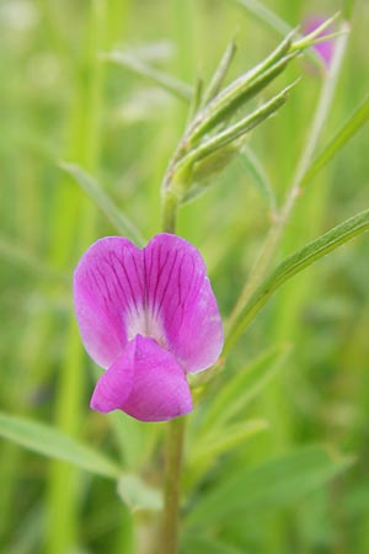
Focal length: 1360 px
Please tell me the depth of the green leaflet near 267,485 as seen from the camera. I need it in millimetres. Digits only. 178
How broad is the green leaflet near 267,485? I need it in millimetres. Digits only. 6
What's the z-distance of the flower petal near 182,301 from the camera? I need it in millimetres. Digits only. 131
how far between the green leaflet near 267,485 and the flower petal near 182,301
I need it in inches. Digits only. 2
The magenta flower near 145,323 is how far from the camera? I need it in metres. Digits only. 0.14
